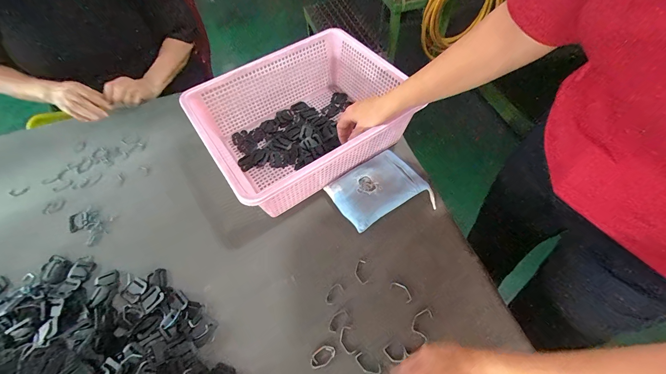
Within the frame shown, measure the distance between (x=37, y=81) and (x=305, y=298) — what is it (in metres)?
0.804

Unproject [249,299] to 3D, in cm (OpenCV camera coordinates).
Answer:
(-13.6, 18.5, 47.3)

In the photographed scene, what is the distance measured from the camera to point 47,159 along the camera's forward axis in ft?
2.070

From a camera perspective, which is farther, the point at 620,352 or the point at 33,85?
the point at 33,85

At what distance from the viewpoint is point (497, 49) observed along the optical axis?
1.221 ft

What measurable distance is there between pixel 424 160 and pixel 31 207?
2.702ft

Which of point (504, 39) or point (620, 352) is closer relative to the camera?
point (620, 352)

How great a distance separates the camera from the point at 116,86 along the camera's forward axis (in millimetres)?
677

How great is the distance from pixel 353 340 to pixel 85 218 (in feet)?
1.798

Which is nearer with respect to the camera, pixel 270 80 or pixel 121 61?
pixel 270 80

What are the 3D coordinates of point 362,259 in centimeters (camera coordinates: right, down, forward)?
(4.9, 12.3, 48.5)

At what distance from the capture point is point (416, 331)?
0.426 meters

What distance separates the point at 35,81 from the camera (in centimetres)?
67.6

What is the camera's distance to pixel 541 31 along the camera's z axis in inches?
13.53

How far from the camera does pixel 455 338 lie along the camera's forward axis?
417 millimetres

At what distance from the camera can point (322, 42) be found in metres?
0.665

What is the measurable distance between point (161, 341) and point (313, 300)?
0.227 meters

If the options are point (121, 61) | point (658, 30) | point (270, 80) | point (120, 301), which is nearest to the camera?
point (658, 30)

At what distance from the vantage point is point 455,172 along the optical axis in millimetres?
609

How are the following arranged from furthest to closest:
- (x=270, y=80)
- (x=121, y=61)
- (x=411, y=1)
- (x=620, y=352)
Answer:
1. (x=411, y=1)
2. (x=121, y=61)
3. (x=270, y=80)
4. (x=620, y=352)

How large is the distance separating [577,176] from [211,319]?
547 millimetres

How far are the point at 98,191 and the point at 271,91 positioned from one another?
0.424 m

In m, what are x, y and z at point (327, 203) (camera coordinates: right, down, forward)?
(-0.011, 0.032, 0.551)
